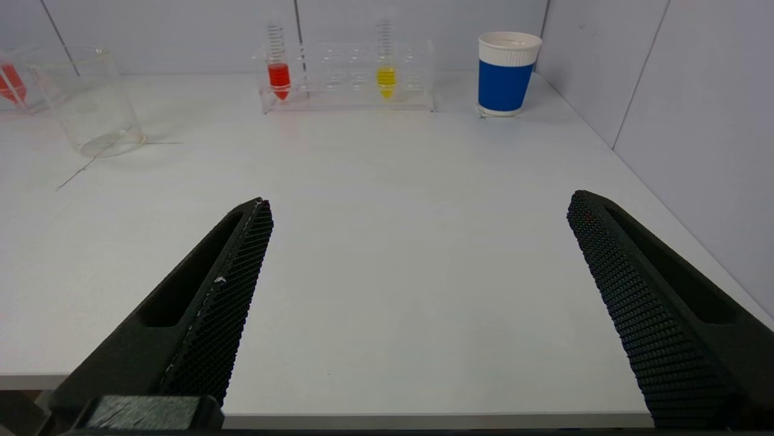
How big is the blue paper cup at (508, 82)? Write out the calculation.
Physical size ≈ 11.1 cm
Endpoints: (508, 116), (510, 32)
Size in the image = √((510 − 508)² + (116 − 32)²) = 84 px
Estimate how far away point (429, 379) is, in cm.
22.8
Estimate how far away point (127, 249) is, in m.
0.32
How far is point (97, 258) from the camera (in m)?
0.31
